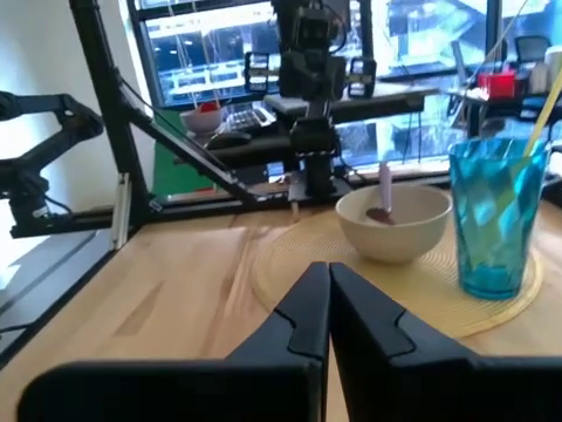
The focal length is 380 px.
Could you estimate how far the cup at <497, 223> is from the camera?
355 mm

does the spot at pixel <217, 69> sit closer to the lens than the utensil handle at <385, 191> does
Yes or no?
no

Measured from the camera, is the spot at pixel <233, 40> farther than the spot at pixel <128, 250>? Yes or no?
yes

